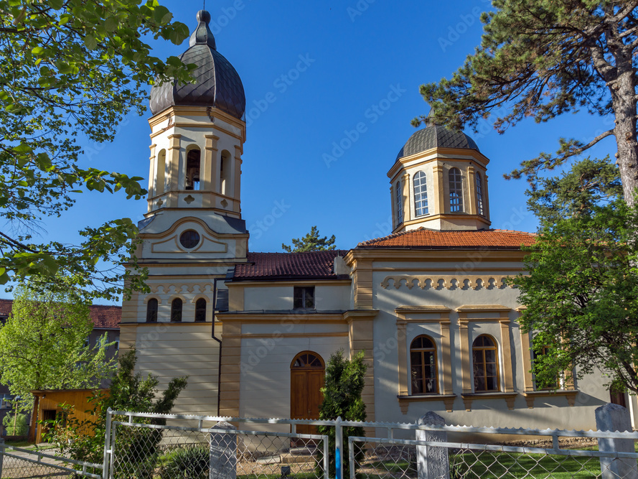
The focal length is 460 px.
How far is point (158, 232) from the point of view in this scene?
16.9 meters

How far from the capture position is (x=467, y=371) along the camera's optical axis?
1397 cm

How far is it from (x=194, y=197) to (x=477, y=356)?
11311 mm

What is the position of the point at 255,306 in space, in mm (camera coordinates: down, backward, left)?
(2127, -14784, 2041)

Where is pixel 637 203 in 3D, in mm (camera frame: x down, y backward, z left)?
(-716, -9332, -6353)

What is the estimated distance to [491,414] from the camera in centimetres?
1376

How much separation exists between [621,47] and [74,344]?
81.6ft

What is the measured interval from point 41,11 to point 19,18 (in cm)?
39

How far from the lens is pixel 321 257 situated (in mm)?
17705

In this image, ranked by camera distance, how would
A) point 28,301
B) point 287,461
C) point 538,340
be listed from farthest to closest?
point 28,301 → point 287,461 → point 538,340

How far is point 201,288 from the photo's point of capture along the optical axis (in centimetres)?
1633

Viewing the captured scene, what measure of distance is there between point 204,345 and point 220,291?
1894 mm

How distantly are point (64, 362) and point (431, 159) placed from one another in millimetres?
19748

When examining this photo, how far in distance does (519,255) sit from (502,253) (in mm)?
615

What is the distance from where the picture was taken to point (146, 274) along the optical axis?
29.7 feet

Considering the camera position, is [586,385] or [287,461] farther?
[586,385]

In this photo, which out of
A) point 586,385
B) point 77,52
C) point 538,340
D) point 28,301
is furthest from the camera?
point 28,301

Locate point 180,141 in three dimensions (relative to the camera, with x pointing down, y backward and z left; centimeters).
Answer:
(-374, -1762, 528)

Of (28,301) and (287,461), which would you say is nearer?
(287,461)

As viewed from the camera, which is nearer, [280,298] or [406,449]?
[406,449]

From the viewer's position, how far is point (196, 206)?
1730cm

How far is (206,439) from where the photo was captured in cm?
1339

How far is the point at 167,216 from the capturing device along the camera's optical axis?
17.2 m
